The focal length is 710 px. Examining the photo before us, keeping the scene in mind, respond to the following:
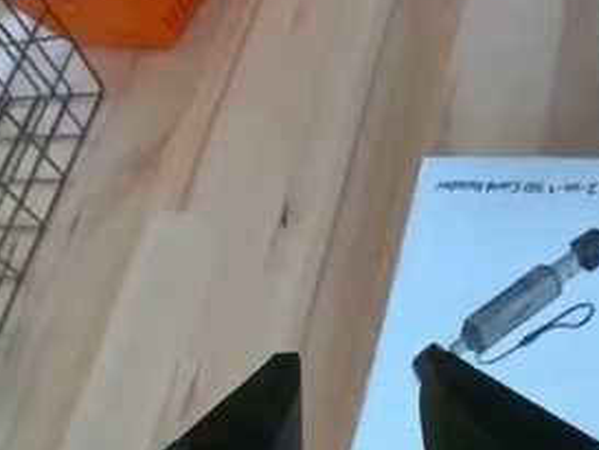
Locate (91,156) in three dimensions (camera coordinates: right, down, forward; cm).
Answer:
(-11.1, -3.6, 37.9)

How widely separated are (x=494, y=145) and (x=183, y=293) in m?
0.143

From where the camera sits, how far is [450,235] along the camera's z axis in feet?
0.825

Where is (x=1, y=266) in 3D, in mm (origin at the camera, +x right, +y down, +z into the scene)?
(-154, 22, 366)

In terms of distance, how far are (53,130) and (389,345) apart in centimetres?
25.1

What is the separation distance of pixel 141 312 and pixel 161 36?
16.1cm

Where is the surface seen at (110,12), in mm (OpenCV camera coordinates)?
(-99, -111, 378)

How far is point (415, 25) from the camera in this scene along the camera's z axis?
12.96 inches

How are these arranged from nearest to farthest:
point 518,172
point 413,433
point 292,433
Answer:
point 292,433 → point 413,433 → point 518,172

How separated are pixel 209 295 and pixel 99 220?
8.6cm

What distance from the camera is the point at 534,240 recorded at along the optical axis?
237mm

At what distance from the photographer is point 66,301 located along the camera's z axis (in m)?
0.334

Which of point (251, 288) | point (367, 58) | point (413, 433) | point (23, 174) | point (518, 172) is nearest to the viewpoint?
point (413, 433)

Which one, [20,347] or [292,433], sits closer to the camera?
[292,433]

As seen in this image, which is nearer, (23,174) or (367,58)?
(367,58)

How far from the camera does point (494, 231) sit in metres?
0.245

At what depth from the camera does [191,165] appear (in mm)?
344

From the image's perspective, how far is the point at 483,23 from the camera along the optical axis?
0.312 m

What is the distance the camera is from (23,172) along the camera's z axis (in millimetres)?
397

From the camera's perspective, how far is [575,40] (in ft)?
0.943

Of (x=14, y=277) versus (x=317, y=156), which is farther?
(x=14, y=277)

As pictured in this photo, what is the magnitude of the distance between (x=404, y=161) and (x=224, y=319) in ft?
0.322

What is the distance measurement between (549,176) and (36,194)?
266 mm
